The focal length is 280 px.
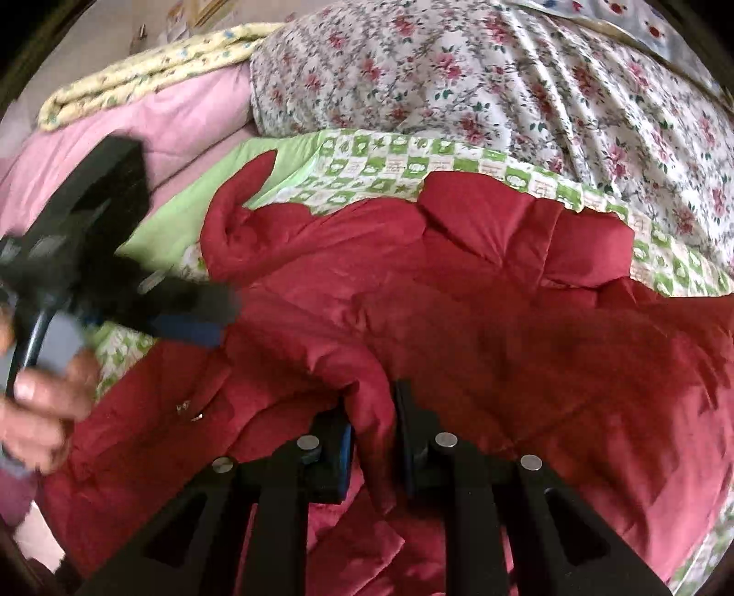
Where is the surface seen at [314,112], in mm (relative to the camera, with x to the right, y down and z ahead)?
(-125, -433, 485)

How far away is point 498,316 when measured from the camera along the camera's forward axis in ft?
0.64

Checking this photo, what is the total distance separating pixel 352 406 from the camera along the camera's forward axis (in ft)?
0.30

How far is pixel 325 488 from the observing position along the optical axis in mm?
65

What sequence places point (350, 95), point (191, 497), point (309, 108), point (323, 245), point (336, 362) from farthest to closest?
point (309, 108)
point (350, 95)
point (323, 245)
point (336, 362)
point (191, 497)

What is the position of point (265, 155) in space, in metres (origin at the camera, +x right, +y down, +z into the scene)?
(-0.210, -0.314, 0.466)

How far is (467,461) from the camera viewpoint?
0.07 metres

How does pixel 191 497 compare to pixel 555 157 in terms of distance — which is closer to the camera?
pixel 191 497

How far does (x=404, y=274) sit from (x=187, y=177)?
0.67 metres

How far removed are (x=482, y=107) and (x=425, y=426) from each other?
43.5 cm

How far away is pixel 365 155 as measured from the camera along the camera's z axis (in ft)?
1.50

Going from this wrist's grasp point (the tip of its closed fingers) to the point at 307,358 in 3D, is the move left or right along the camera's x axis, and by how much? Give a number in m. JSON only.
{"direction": "left", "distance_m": 0.029}

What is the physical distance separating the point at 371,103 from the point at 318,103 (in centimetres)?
13.4

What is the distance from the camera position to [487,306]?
205 millimetres

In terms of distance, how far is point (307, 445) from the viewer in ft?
0.25

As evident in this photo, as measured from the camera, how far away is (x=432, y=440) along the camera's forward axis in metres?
0.07

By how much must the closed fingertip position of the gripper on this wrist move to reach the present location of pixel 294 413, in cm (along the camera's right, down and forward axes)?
(-4.9, 2.5, 3.2)

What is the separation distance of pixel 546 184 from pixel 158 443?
52.3cm

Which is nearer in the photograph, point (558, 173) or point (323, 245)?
point (323, 245)

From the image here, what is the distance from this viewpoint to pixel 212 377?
0.18 m

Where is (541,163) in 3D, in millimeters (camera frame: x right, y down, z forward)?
(253, -225, 321)

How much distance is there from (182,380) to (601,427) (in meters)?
0.29

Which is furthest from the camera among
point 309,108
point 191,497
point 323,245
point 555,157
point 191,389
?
point 309,108

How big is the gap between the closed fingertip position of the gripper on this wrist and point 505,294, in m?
0.15

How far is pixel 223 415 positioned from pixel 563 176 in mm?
499

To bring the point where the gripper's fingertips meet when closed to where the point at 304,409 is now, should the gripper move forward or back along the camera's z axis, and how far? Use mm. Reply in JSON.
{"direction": "forward", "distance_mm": 32}
